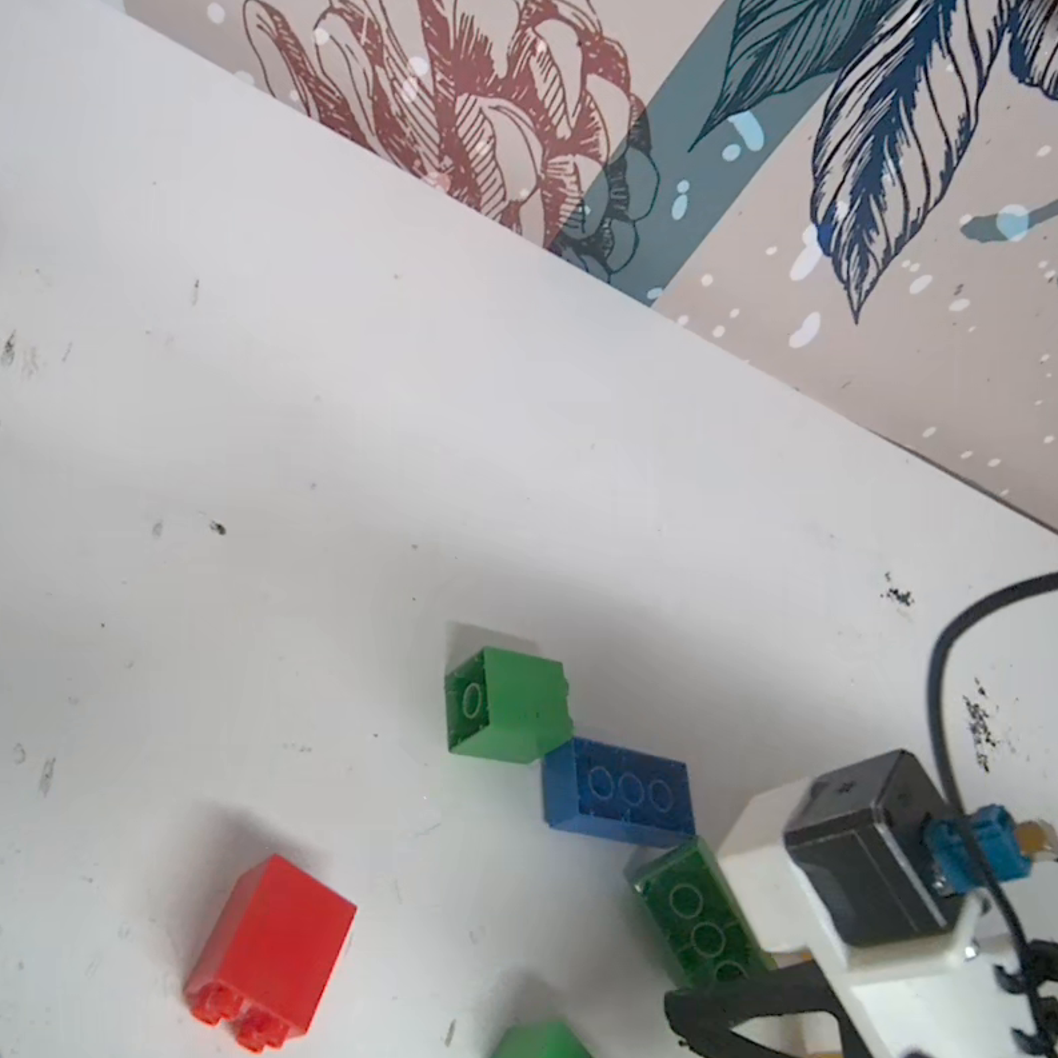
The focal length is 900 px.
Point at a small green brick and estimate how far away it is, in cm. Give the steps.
Location: (506, 691)
Opposite edges: (447, 705), (567, 705)
Apparent span = 567 - 447 = 120 px
Physical span ≈ 4.8 cm
Distance from the camera = focal length × physical span / apparent span = 900 × 4.8 / 120 = 36.0 cm
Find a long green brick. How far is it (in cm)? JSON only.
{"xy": [685, 891], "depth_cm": 36.8}
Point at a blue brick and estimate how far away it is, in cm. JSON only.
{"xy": [614, 791], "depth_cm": 37.0}
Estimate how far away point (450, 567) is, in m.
0.40
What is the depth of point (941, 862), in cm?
19.7
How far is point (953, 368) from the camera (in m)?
0.67
